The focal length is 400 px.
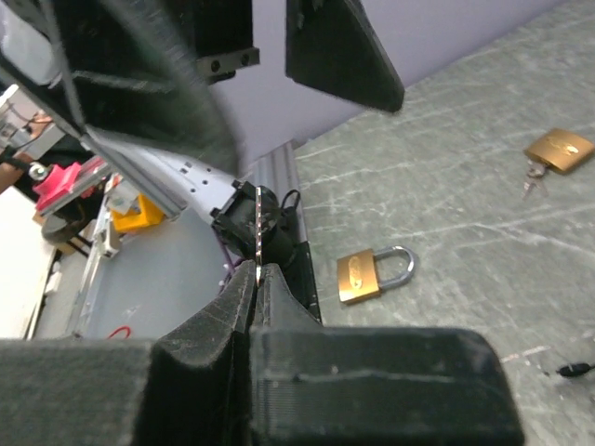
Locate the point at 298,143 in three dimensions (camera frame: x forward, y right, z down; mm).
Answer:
(807, 2, -159)

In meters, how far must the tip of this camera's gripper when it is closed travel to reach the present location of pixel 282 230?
0.436

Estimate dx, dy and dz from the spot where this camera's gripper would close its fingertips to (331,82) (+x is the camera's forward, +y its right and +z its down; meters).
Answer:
(0.052, 0.030, -0.088)

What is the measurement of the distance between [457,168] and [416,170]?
0.060m

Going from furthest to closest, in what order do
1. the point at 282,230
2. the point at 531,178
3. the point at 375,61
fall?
the point at 282,230, the point at 531,178, the point at 375,61

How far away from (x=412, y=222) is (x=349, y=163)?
0.608ft

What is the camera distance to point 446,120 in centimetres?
63.0

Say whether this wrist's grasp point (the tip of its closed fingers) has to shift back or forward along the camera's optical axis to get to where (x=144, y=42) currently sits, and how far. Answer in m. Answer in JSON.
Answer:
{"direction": "back", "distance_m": 0.020}

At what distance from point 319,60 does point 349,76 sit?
20 mm

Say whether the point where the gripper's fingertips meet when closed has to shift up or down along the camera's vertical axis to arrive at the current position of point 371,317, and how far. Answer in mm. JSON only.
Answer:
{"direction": "down", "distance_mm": 95}

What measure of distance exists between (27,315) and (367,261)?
277.6 cm

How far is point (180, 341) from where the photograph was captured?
0.074 meters

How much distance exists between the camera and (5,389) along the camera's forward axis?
3.0 centimetres

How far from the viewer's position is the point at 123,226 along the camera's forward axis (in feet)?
2.940

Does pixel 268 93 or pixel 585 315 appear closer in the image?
pixel 585 315

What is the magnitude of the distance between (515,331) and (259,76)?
560 mm

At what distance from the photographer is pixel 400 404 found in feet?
0.100

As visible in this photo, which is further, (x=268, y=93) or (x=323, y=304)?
(x=268, y=93)

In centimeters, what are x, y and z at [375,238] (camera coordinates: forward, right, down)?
(56.1, 10.6, 2.1)

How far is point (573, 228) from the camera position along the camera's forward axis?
43.5cm

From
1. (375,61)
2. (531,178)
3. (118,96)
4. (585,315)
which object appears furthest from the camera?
(531,178)

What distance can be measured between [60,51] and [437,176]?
1.687ft

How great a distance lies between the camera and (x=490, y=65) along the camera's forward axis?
0.658 meters

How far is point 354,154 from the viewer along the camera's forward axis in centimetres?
69.3

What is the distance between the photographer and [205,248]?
74.5 centimetres

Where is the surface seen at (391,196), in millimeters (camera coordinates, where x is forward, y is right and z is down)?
(594, 136, -39)
